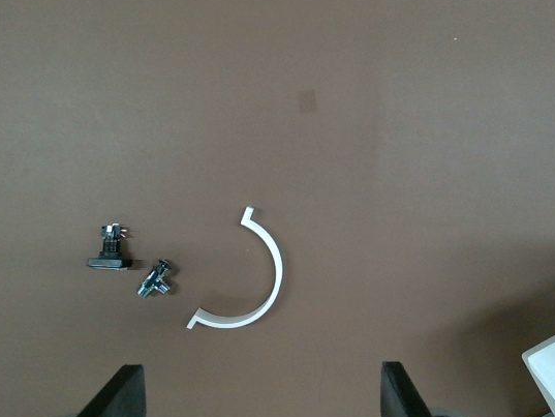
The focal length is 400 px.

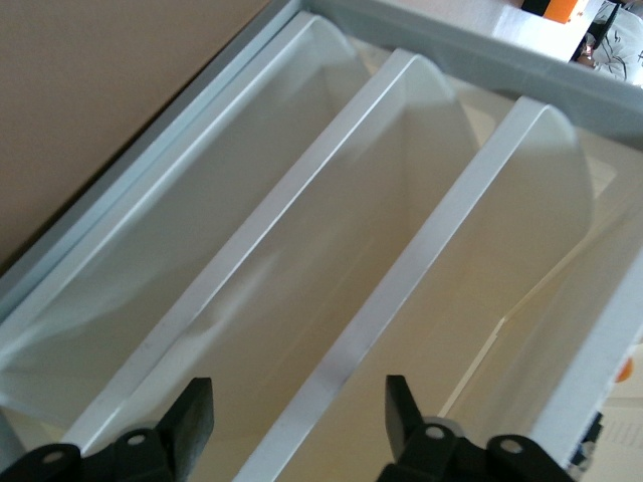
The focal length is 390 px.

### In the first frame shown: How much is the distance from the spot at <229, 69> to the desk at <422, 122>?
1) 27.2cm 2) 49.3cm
1

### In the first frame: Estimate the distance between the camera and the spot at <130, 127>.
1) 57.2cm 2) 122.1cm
1

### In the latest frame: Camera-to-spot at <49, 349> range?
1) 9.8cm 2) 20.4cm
2

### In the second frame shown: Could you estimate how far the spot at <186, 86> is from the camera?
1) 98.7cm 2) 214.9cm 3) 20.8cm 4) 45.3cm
3

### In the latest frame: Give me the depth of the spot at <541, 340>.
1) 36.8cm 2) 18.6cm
2

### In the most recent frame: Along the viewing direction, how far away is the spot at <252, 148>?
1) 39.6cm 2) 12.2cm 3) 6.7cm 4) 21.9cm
4

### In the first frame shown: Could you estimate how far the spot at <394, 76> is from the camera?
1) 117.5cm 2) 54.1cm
2

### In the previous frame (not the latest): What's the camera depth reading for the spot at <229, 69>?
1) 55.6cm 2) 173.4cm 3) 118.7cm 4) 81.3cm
1

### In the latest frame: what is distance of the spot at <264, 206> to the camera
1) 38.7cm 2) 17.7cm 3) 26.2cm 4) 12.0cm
2

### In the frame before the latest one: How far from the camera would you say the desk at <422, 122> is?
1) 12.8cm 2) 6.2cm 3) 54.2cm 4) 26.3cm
3

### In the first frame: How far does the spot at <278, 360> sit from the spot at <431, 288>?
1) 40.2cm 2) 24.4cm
2

